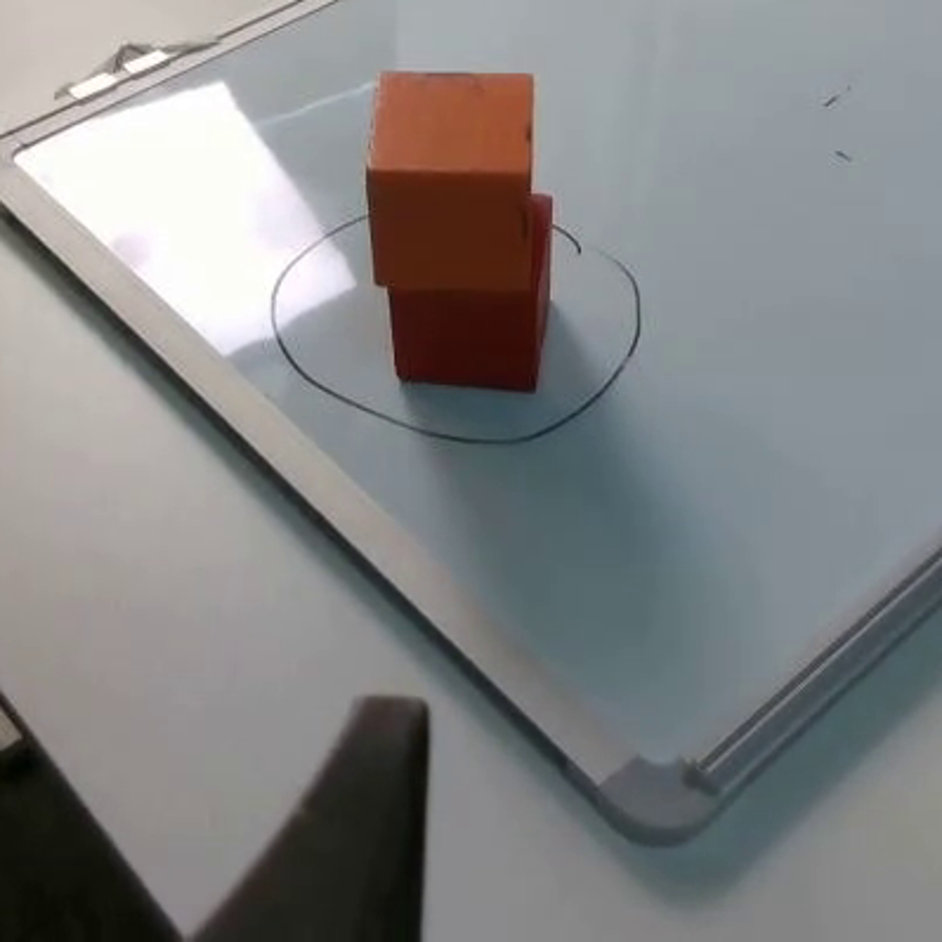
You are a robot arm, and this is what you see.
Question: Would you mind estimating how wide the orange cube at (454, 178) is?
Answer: Maybe 4.9 cm.

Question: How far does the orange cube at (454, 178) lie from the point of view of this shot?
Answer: It's 43.1 cm away.

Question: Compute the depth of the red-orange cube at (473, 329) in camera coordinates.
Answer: The depth is 48.2 cm.

